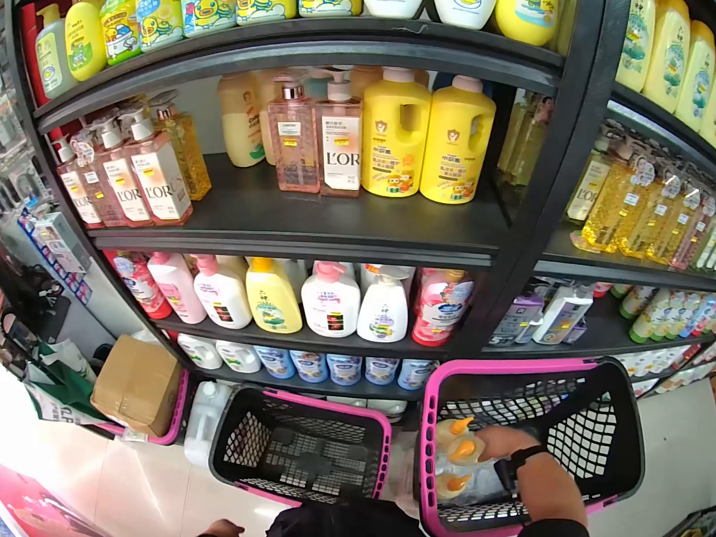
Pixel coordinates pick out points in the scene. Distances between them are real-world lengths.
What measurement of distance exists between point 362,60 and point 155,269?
1.943 ft

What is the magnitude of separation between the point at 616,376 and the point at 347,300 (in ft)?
2.419

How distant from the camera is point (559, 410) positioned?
743 mm

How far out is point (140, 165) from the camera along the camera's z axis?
38.3 cm

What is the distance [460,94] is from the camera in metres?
0.388

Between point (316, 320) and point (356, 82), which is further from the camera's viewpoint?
point (316, 320)

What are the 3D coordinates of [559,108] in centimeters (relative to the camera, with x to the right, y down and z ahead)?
(23.0, -18.5, 26.7)

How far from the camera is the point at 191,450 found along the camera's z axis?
0.811 metres

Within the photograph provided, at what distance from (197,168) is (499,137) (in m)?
0.612

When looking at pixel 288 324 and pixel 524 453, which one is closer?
pixel 524 453

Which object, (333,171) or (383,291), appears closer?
(333,171)

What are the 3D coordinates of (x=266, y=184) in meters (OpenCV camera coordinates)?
(-0.191, -0.176, 0.615)

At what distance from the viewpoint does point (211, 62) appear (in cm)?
27.2

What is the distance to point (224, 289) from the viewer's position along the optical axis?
2.069 ft

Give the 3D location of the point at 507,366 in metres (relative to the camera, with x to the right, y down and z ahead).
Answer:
(0.309, 0.201, 0.569)

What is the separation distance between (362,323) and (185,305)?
1.425 ft

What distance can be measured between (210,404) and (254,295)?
2.093ft

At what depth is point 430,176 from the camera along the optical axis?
49.9 cm

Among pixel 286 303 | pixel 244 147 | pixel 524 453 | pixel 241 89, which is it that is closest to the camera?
pixel 524 453

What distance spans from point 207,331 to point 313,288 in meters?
0.417

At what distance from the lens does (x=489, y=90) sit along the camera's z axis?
1.472 ft

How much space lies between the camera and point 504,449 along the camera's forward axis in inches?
19.06

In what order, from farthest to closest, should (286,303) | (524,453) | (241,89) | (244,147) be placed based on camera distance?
(286,303) > (244,147) > (241,89) > (524,453)
